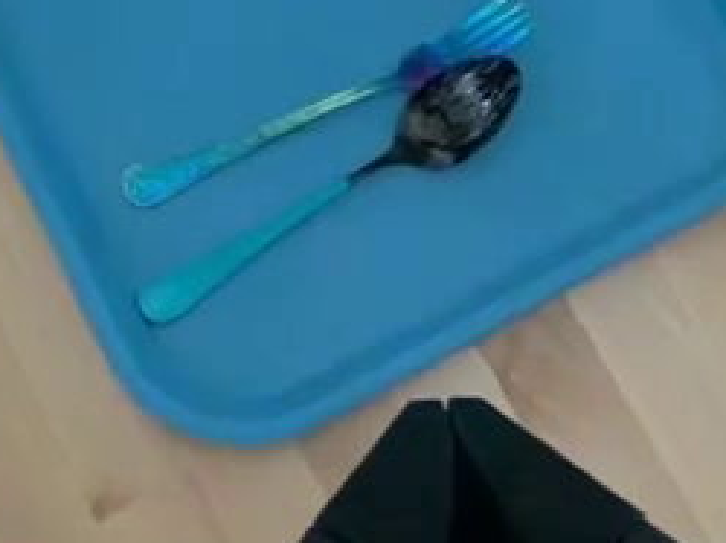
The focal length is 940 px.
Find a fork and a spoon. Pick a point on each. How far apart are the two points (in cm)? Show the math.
Fork: pixel (495, 27), depth ≈ 45.2 cm
Spoon: pixel (454, 114), depth ≈ 43.6 cm
Offset in the image plane ≈ 5.0 cm
Depth offset = 45.2 − 43.6 = 1.6 cm
Distance = √(offset in the image plane² + depth offset²) = √(5.0² + 1.6²) = 5.2 cm
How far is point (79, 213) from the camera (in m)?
0.441
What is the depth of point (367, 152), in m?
0.448
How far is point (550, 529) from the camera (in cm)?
7.3
